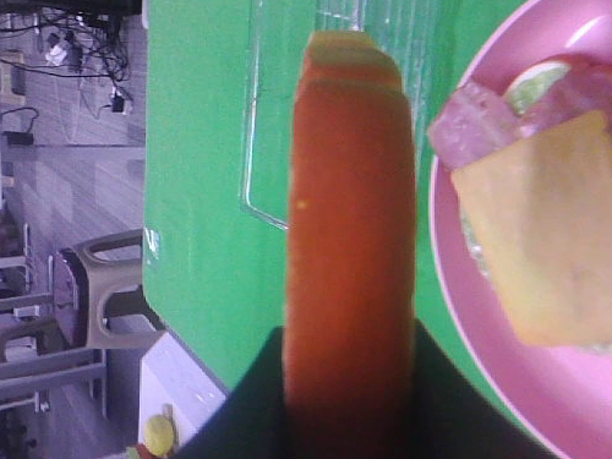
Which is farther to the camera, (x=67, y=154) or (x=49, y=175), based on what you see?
(x=49, y=175)

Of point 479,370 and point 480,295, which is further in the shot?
point 479,370

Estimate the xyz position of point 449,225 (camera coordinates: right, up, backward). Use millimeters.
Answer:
(72, 2, -303)

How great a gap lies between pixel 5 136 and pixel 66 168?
1.804 m

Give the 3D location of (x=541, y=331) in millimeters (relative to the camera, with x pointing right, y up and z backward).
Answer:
(103, -44, -264)

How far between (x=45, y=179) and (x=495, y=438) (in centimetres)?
414.1

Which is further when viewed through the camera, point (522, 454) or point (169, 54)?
point (169, 54)

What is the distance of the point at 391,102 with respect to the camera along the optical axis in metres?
0.082

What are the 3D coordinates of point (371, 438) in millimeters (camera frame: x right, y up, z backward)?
(8, -27, -80)

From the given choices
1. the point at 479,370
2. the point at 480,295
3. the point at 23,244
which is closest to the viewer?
the point at 480,295

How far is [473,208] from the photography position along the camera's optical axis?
0.284 metres

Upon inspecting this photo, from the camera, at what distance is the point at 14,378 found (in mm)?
3097

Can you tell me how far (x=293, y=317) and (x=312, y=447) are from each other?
1.7 centimetres

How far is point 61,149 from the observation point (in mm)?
1958

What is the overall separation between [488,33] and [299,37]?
173 mm

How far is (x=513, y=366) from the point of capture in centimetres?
28.1

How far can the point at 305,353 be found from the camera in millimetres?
81

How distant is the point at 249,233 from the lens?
53.3 cm

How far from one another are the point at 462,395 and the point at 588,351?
0.190m

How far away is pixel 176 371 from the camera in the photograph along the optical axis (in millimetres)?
1362

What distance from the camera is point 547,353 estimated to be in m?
0.279

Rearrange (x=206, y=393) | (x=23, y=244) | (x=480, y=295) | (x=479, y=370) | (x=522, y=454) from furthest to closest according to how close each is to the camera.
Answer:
(x=23, y=244) → (x=206, y=393) → (x=479, y=370) → (x=480, y=295) → (x=522, y=454)

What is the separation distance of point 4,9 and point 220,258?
224.9cm
